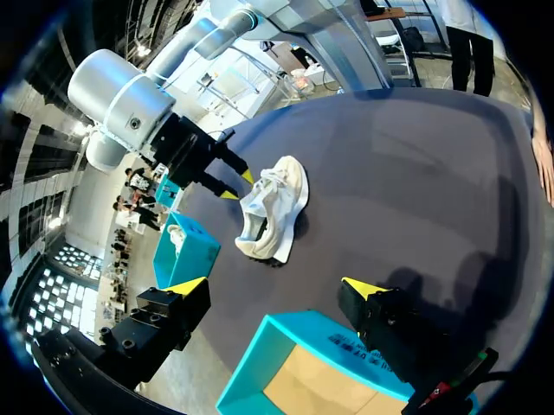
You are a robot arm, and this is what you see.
Query: Distance of the spot at pixel (226,71) from the lens? Roughly is fine.
Result: 261 cm
Query: How far do you reckon the spot at pixel (226,71) is from the spot at pixel (260,202)? Roughly is fine.
Result: 355 cm
Query: Report the point-to-point distance between the spot at pixel (275,193) and the spot at pixel (154,239). Roughly is fine.
Result: 533 cm
Query: Relative to the camera, is the spot at pixel (341,354) nearer than the spot at pixel (154,239)? Write 1 for yes and 0 for no.
Result: 1
Query: Can you tell how far the spot at pixel (388,263) is from the camera? Roughly is fine.
Result: 27 cm
Query: Looking at this photo, what's the depth of the spot at pixel (275,193)? Roughly is fine.
Result: 40 cm
